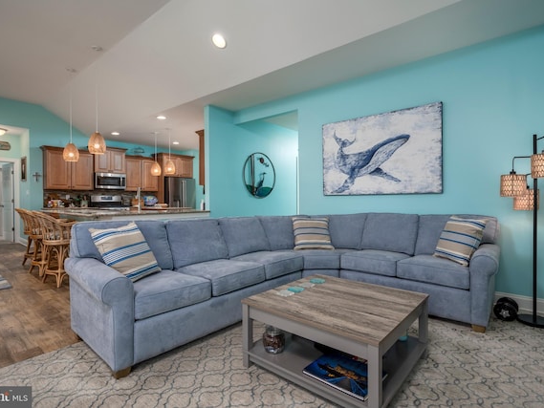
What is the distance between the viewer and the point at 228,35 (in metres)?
3.40

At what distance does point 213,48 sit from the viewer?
3.63 metres

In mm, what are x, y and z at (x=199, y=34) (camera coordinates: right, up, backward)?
(-838, 1952, -3518)

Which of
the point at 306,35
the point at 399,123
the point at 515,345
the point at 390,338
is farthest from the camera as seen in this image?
the point at 399,123

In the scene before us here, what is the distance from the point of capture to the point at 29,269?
4.54m

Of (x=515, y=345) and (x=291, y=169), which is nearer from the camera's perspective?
(x=515, y=345)

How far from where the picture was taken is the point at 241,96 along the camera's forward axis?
14.3 feet

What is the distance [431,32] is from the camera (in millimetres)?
2789

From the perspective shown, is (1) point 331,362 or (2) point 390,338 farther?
(1) point 331,362

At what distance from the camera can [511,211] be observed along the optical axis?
2.97 meters

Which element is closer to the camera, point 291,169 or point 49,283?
point 49,283

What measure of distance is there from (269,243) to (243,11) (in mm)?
2495

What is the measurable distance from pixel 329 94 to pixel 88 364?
3970mm

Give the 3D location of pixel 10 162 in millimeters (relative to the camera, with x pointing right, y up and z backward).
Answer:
(-6125, 966, -7150)

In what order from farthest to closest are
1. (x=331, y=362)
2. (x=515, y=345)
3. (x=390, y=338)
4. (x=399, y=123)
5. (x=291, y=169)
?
(x=291, y=169), (x=399, y=123), (x=515, y=345), (x=331, y=362), (x=390, y=338)

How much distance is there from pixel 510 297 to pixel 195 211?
3823mm

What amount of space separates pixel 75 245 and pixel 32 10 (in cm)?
305

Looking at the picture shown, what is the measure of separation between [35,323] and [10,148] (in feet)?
21.1

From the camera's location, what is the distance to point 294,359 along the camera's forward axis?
1.79 metres

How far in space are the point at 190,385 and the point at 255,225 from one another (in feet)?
6.82

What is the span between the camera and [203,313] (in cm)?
220

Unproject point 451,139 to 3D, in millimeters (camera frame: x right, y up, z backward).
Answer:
(1947, 705, -3310)

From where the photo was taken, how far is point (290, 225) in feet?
12.8
